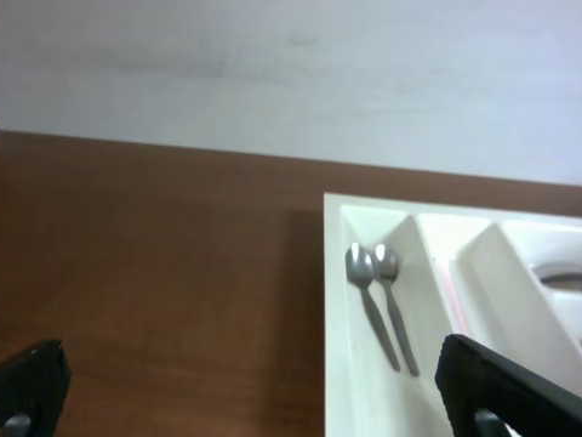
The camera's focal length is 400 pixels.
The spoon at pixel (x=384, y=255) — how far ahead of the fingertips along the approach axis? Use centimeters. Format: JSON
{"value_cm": 27.4}

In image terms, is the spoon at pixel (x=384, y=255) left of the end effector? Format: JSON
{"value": false}

